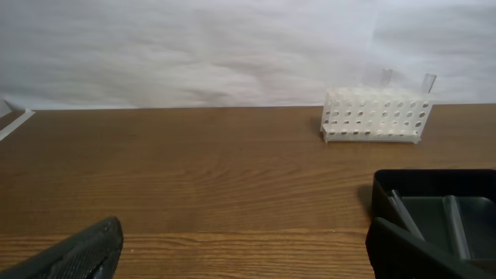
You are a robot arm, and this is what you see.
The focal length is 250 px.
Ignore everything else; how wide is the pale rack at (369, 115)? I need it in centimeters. roughly 9.6 centimeters
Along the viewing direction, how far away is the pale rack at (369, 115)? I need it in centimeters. roughly 45.1 centimeters
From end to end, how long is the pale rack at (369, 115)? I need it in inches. roughly 7.2 inches
